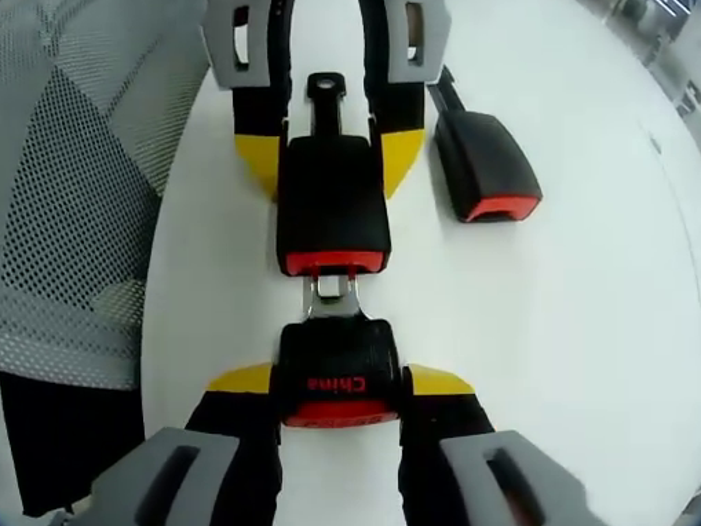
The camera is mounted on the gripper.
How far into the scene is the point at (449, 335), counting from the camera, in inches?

5.5 in

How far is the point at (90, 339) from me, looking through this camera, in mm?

102 mm

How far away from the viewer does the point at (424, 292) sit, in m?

0.147 m

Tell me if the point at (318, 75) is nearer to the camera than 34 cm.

Yes

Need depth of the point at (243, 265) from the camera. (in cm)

14.3 cm

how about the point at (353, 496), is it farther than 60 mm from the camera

Yes

